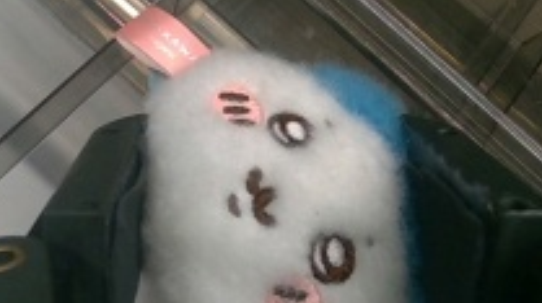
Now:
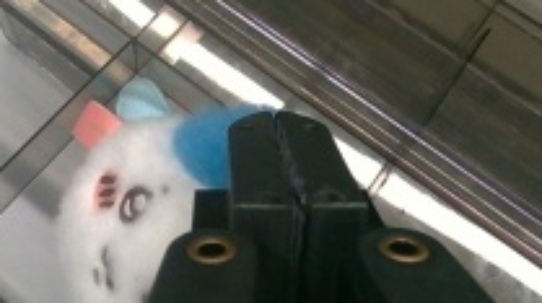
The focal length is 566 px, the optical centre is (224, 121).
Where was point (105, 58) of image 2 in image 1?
out of view
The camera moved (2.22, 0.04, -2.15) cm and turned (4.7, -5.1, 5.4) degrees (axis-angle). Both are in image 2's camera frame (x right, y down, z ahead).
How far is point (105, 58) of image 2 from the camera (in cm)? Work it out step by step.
Same point in image 1: out of view, so can't triangulate
Depth by eye ≈ 18.1 cm
